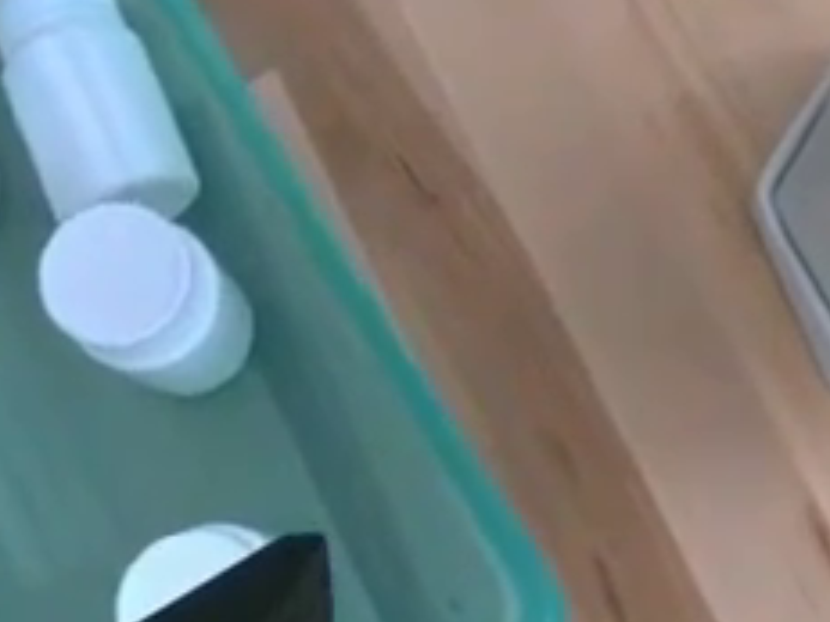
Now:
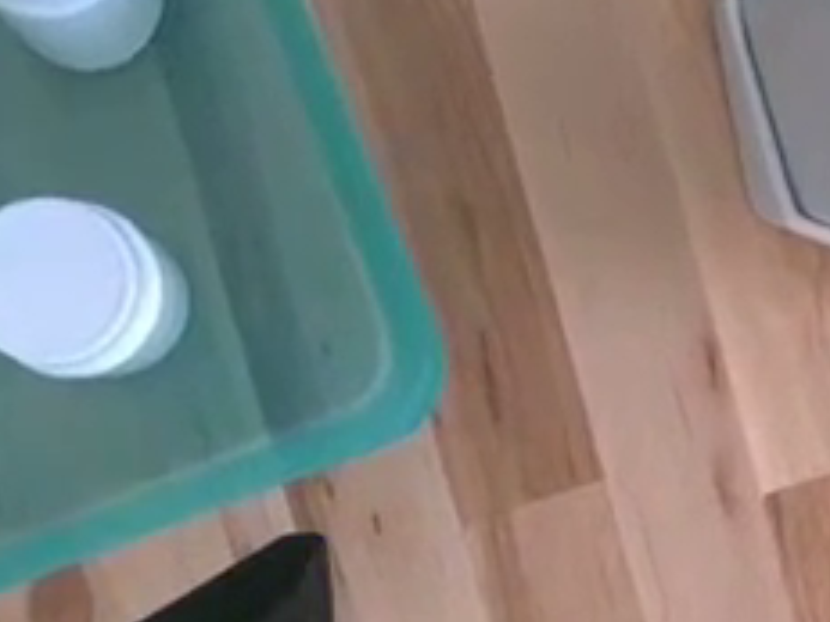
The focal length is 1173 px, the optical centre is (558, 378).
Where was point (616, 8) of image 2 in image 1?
[660, 230]
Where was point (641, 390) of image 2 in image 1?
[760, 581]
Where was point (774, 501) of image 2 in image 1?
out of view
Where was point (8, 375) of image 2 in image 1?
out of view
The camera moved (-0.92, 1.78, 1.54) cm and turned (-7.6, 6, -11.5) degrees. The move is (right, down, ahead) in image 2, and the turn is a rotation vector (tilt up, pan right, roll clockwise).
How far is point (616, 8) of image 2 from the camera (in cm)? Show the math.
In image 1: (660, 230)
Lens distortion: small
Corrected for the turn = (660, 230) rotated by (7.6, -6, 11.5) degrees = (582, 82)
Disparity in y = 82 - 8 = 74 px
Pixels from centre = 82 - 378 = -296 px
Depth = (focal length × move down - pixels from centre × move ahead) / disparity = (1173 × 1.78 - (-296) × 1.54) / 74 = (2087.94 - (-455.84)) / 74 = 2543.78 / 74 = 34.4 cm
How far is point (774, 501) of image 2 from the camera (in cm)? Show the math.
In image 1: out of view, so can't triangulate
Depth ≈ 35.0 cm
